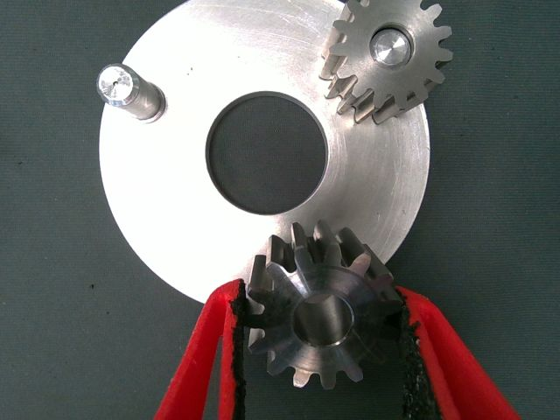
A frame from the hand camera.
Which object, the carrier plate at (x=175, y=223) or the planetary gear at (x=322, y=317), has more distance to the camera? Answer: the carrier plate
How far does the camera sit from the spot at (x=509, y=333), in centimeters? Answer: approx. 15.4 centimeters
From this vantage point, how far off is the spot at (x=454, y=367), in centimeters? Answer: approx. 7.1 centimeters
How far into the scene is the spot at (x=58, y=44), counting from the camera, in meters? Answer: approx. 0.136 meters
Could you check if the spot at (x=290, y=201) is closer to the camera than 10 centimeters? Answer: no
